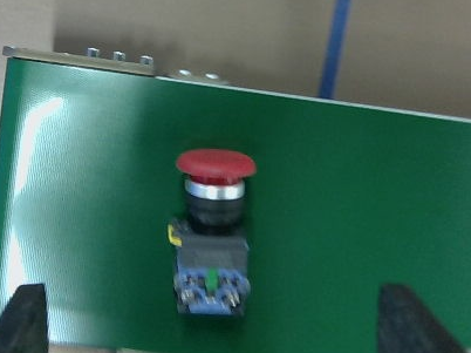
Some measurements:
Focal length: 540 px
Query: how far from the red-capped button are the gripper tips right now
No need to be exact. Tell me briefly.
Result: That's about 12 cm.
